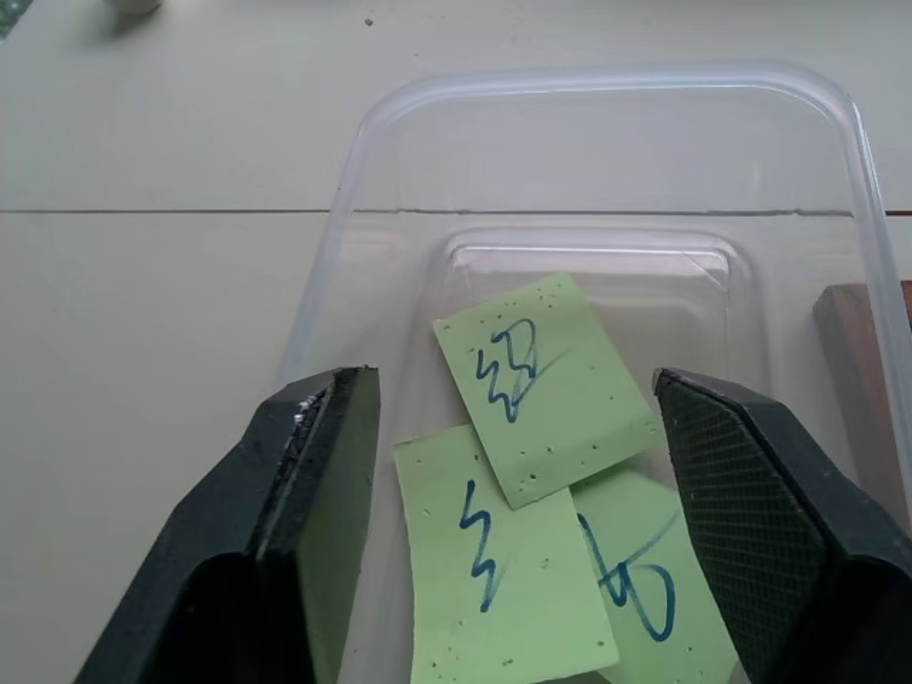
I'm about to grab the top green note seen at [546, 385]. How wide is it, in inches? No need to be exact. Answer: 2 inches
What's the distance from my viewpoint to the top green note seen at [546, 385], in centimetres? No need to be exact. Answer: 17 centimetres
